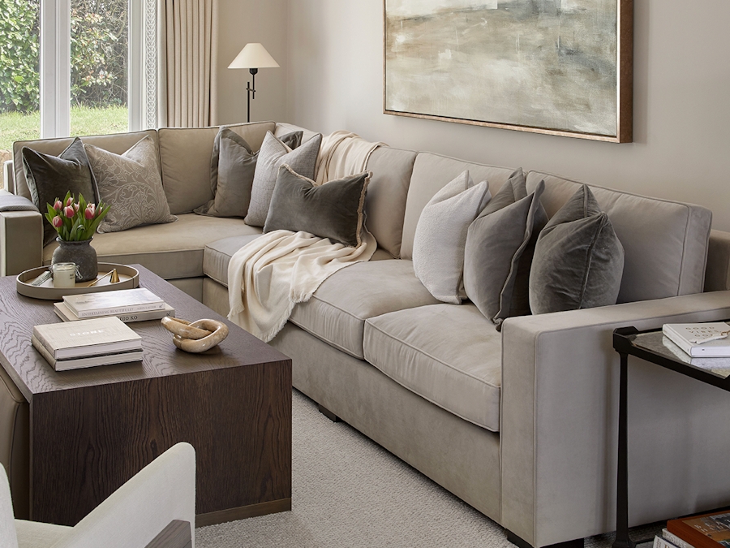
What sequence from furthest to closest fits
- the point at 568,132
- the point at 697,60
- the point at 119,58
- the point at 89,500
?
1. the point at 119,58
2. the point at 568,132
3. the point at 697,60
4. the point at 89,500

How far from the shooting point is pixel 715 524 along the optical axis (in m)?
2.33

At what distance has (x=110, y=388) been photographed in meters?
2.42

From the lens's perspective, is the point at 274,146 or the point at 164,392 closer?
the point at 164,392

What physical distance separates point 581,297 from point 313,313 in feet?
3.91

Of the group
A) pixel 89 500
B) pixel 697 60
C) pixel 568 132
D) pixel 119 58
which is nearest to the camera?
pixel 89 500

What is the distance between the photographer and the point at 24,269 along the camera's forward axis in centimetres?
411

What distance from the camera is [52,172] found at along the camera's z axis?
4.42 metres

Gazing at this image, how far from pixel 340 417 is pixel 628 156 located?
1421 millimetres

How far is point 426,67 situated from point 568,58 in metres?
1.14

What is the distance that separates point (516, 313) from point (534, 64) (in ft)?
4.33

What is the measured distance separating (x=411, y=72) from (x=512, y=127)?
3.19 feet

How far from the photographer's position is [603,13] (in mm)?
3398

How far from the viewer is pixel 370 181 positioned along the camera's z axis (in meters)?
4.23

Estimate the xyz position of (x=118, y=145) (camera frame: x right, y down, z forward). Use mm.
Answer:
(-1302, -679, 5021)

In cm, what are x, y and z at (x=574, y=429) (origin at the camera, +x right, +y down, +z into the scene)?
(54, 40, 240)

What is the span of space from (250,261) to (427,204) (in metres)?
0.85

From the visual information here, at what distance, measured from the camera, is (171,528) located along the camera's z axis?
168 centimetres

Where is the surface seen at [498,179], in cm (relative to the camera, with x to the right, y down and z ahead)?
(49, -35, 345)

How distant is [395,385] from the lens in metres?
3.01

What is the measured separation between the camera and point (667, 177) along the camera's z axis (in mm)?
3239

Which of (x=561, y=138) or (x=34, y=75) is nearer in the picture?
(x=561, y=138)

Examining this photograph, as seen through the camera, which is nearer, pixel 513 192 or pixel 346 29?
pixel 513 192
